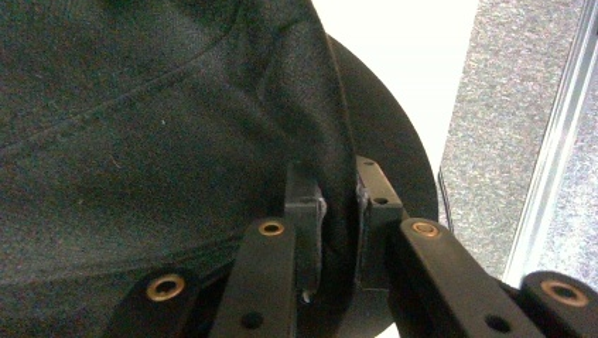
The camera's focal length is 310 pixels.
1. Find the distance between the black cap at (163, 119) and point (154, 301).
Close to 0.109 m.
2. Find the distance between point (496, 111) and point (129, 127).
Close to 0.989 m.
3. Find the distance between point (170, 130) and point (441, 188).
Close to 0.880 m.
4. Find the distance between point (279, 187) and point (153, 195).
Close to 0.059 m.
